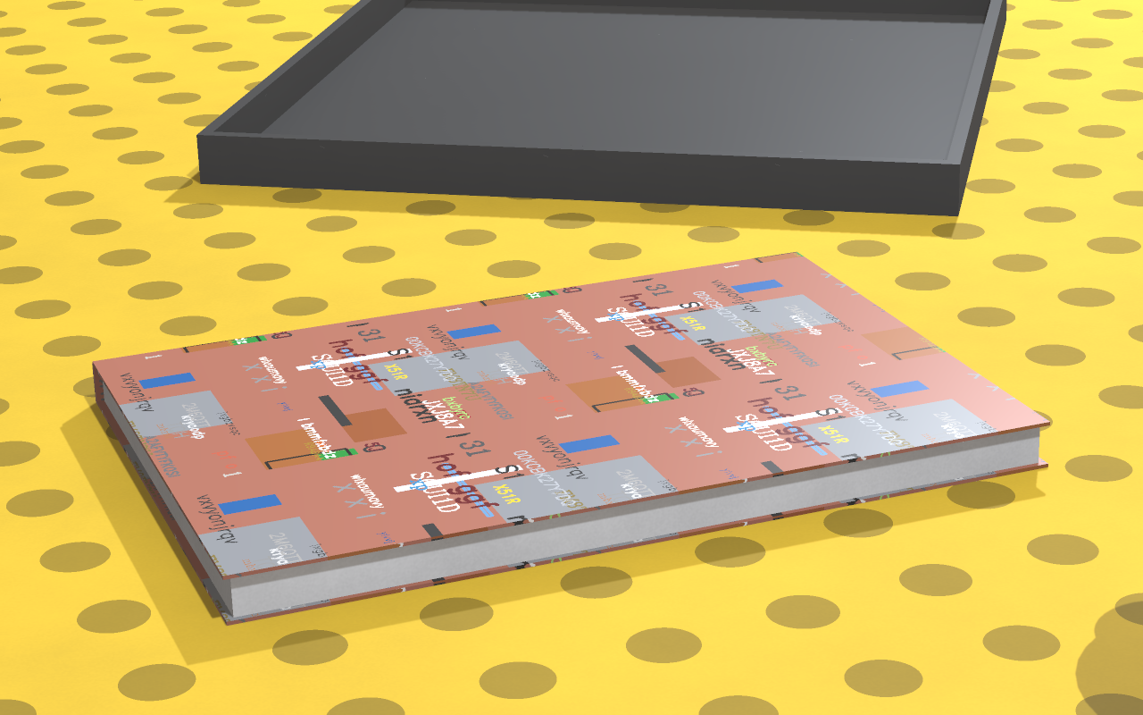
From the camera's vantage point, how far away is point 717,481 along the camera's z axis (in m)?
0.629

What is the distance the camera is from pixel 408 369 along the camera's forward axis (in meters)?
0.704

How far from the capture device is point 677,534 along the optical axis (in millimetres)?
629

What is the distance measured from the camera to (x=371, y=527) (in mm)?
609

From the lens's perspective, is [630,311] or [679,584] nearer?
[679,584]

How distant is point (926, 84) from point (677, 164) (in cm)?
16.7

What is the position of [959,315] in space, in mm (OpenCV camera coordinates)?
(115, -13, 768)

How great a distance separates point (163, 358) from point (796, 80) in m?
0.368

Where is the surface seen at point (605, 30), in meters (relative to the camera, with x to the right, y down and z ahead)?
(0.014, -0.137, 1.086)

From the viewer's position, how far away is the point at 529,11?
1121 mm

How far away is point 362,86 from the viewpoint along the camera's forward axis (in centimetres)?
101.3

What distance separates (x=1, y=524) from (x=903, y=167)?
1.121 feet

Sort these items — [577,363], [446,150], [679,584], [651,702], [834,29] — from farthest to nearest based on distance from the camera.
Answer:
[834,29] → [446,150] → [577,363] → [679,584] → [651,702]

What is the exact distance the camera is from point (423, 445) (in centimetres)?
65.4

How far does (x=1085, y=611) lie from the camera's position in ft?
1.928

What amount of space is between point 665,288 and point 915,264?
0.096 meters

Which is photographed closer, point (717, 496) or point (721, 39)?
point (717, 496)
